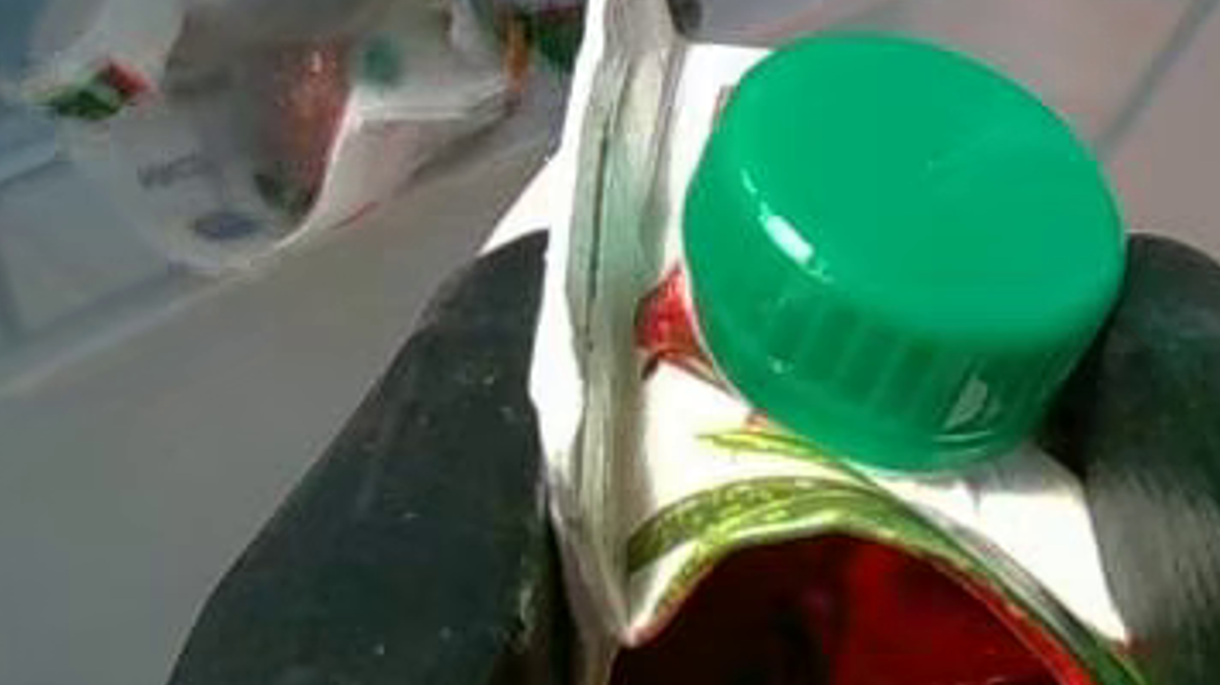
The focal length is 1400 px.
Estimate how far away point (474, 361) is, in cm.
7.6
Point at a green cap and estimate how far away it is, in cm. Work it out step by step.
Pixel: (899, 227)
Opposite edges: (704, 156), (1084, 346)
Size in the image = sqrt((1084 - 704)^2 + (346 - 156)^2) = 425 px
Real size: about 2.4 cm
Depth = focal length * real size / size in the image = 1400 * 2.4 / 425 = 7.9 cm
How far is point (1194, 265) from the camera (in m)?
0.086
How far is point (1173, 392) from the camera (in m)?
0.075
